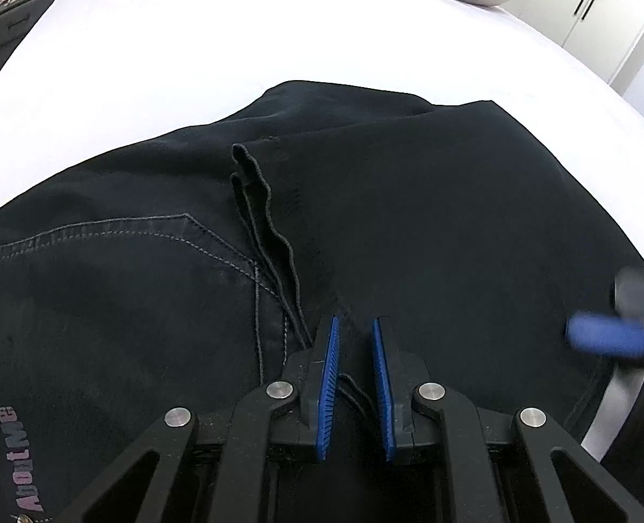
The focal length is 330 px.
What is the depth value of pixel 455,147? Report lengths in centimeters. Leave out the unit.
18.8

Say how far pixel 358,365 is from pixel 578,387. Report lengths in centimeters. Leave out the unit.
11.4

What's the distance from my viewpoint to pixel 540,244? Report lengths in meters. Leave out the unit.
0.161

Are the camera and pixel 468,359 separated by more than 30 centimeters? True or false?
false

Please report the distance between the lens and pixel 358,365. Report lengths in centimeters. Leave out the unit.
12.3

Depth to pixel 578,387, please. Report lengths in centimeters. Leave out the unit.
12.2

